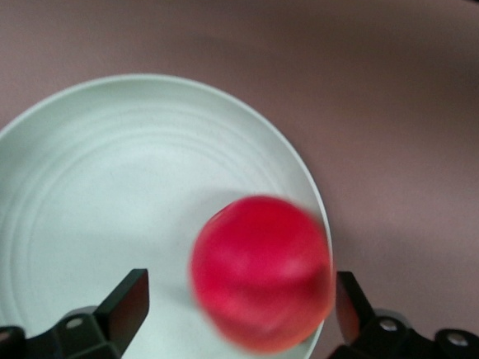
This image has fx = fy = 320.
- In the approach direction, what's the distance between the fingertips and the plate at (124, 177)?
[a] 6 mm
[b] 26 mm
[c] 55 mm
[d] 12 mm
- [c] 55 mm
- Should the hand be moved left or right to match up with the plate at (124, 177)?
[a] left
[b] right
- [a] left
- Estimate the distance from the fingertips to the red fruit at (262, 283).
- 15 mm.
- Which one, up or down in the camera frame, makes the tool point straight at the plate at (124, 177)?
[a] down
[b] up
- [b] up
